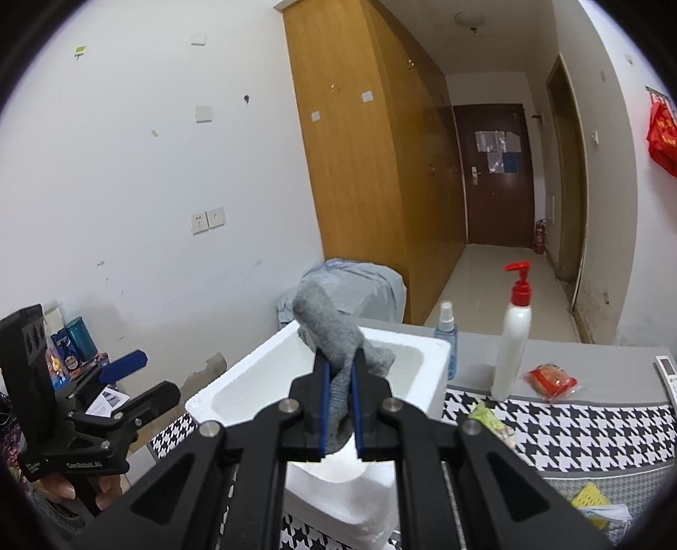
> please estimate depth for the pump bottle at (513, 342)
I need it in cm. A rough figure will do.
26 centimeters
> please estimate depth for the surface at (515, 136)
I need it in cm. A rough figure will do.
240 centimeters
> please estimate depth for the surface at (233, 136)
I need it in cm. A rough figure will do.
106 centimeters
> please estimate depth for the surface at (191, 321)
I need it in cm. A rough figure will do.
102 centimeters
